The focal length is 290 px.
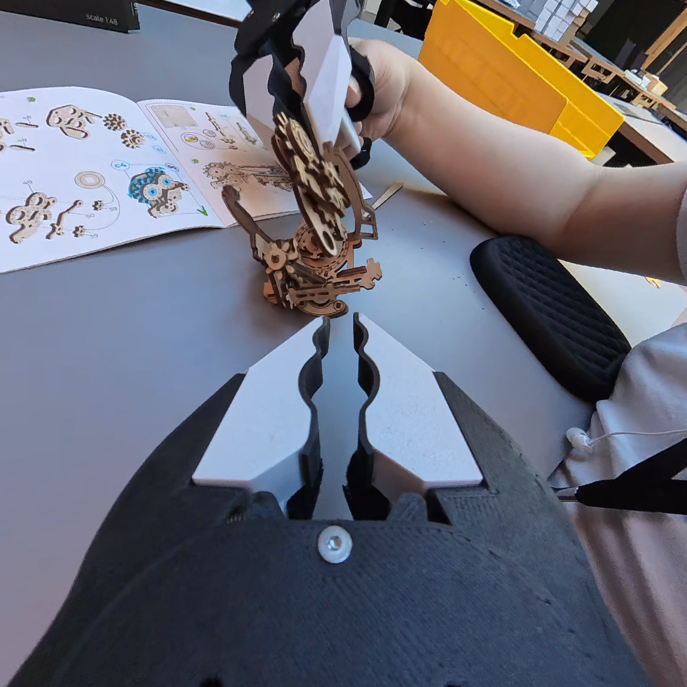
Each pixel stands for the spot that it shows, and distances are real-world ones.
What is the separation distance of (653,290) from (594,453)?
0.402m

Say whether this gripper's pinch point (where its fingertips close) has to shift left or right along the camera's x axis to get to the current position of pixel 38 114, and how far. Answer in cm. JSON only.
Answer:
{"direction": "left", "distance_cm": 19.9}

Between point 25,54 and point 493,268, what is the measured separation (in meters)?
0.408

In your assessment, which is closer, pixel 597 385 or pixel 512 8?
pixel 597 385

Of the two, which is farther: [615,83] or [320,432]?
[615,83]

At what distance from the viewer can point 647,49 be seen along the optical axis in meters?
4.266

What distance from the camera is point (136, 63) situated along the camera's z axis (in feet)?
0.838

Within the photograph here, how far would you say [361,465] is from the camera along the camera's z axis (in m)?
0.157

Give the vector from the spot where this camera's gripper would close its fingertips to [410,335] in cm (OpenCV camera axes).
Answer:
(5.1, 0.8, 6.5)

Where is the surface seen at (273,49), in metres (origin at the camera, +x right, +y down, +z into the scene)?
(-0.045, -0.189, 0.185)

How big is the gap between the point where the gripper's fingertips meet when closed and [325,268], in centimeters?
3.9

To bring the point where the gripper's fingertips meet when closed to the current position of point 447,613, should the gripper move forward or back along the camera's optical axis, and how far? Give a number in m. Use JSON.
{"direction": "back", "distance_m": 0.110}

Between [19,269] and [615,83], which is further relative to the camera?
[615,83]

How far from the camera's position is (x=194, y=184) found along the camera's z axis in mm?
212

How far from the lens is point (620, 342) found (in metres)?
0.285

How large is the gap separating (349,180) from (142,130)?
0.184m

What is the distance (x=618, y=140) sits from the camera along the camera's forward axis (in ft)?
4.030

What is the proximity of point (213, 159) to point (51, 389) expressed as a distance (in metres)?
0.197

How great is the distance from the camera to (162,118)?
232mm

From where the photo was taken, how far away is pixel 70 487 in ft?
0.376

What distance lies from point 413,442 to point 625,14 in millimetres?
7702

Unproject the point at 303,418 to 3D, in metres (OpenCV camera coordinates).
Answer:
(-0.011, 0.021, 0.079)

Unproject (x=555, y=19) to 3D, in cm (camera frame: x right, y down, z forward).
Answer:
(162.9, -249.2, 221.4)

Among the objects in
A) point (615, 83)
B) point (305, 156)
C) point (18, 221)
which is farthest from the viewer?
point (615, 83)

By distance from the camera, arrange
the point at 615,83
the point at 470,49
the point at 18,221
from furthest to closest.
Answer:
1. the point at 615,83
2. the point at 470,49
3. the point at 18,221

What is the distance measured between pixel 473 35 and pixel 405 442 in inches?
23.21

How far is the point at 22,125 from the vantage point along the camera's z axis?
18.2cm
